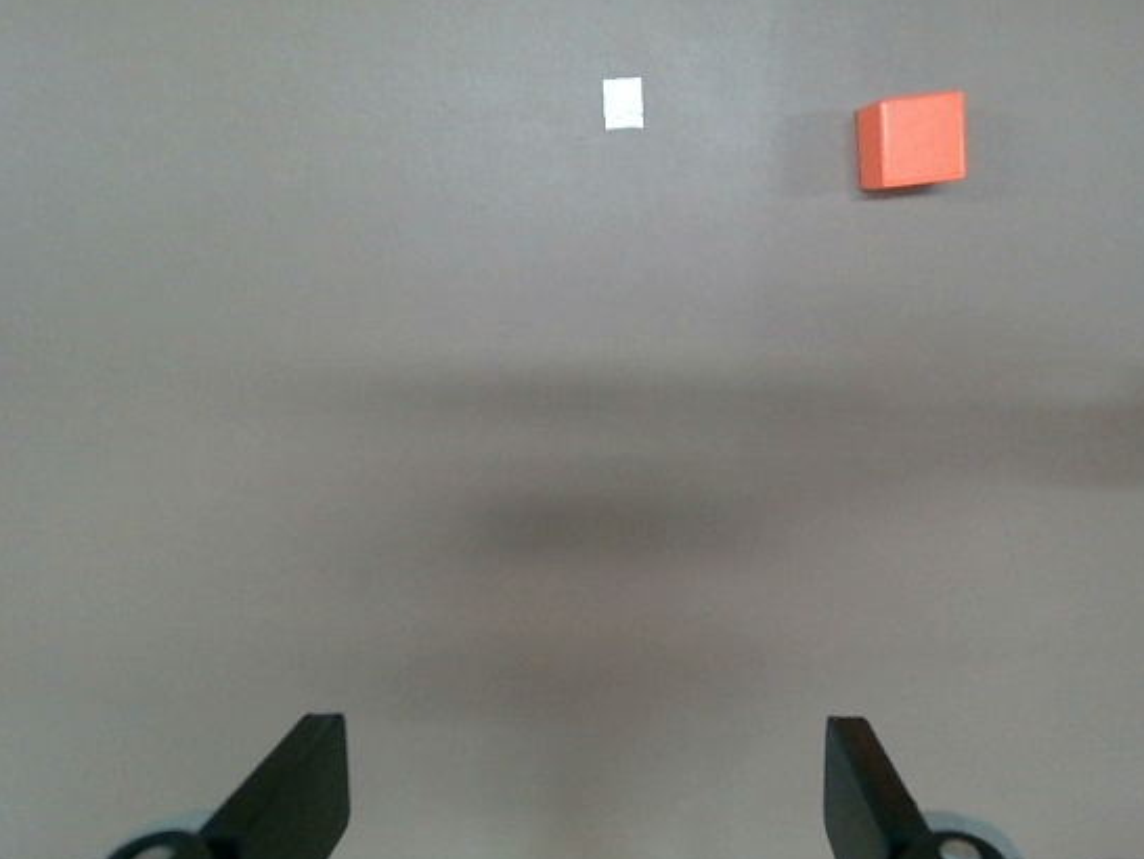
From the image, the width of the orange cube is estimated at 6 centimetres.
